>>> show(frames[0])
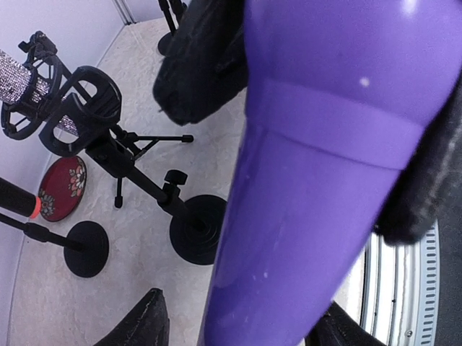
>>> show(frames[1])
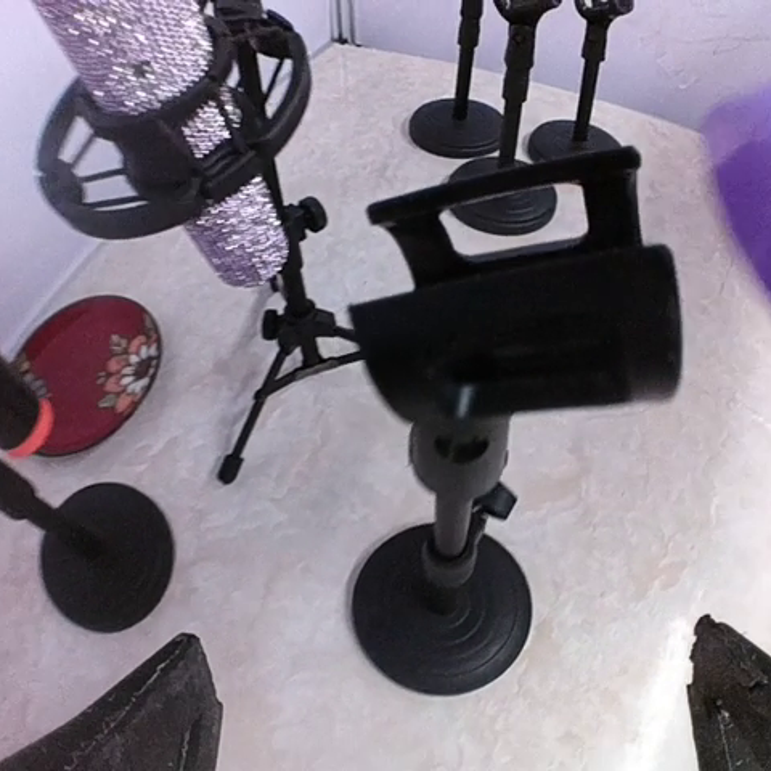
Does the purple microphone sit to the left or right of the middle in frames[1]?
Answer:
left
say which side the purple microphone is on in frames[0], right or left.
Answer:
right
